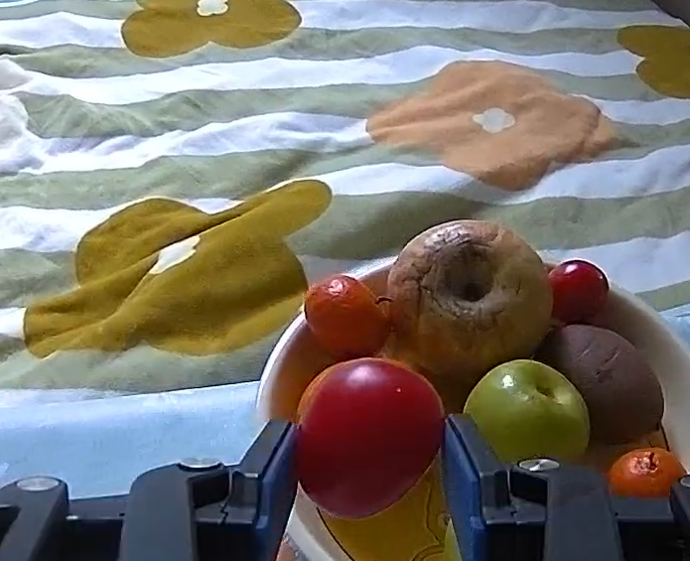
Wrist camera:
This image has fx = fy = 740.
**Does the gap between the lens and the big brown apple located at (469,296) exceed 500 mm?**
No.

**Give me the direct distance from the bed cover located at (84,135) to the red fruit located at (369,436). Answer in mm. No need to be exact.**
784

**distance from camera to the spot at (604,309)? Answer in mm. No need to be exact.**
336

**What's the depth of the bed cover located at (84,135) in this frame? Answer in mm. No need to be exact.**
829

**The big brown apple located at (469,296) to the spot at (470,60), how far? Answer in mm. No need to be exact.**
711

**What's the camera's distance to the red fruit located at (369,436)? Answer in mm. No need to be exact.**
139

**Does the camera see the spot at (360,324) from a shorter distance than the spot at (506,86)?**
Yes.

